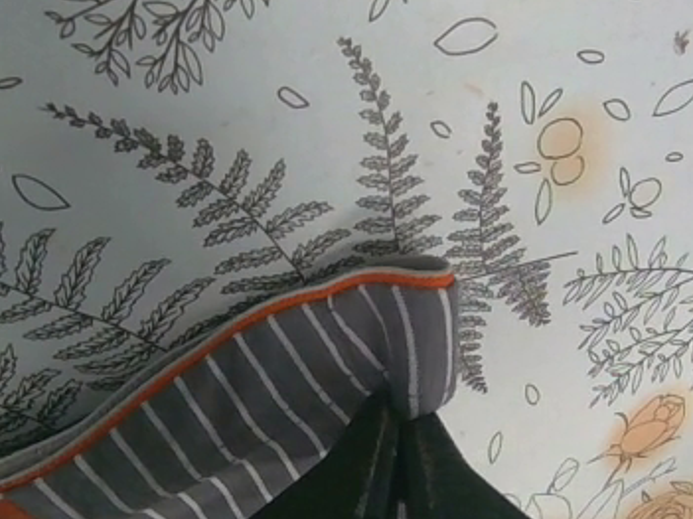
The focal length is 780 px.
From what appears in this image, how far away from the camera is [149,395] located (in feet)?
0.44

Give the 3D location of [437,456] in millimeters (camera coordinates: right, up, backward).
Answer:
(13, -28, -106)

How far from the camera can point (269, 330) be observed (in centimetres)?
13.6

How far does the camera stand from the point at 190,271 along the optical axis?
0.426 ft

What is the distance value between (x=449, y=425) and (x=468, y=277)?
0.04 m

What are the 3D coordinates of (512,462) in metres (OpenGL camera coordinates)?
(0.038, -0.047, -0.172)

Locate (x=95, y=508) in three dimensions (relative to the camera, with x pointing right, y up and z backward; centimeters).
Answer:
(-4.5, -4.5, -14.0)

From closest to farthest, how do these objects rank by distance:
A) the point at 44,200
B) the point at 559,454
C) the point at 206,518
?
1. the point at 44,200
2. the point at 206,518
3. the point at 559,454

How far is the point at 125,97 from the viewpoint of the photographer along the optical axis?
0.12 m

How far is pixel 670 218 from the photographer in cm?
15.3

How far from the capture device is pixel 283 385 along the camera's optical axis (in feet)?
0.46

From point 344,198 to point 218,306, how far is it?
0.03 meters

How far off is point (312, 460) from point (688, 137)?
0.313 ft

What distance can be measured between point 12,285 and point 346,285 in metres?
0.05

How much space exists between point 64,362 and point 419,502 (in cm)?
7.0

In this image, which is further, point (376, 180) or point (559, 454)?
point (559, 454)

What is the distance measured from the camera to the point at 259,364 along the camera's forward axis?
13.9 cm

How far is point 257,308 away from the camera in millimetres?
135

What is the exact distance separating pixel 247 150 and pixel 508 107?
4.5 centimetres

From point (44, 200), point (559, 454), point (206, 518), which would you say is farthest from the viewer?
point (559, 454)

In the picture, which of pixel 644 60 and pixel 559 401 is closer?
pixel 644 60

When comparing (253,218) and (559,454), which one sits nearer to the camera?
(253,218)

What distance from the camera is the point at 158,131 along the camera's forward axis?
0.12 m
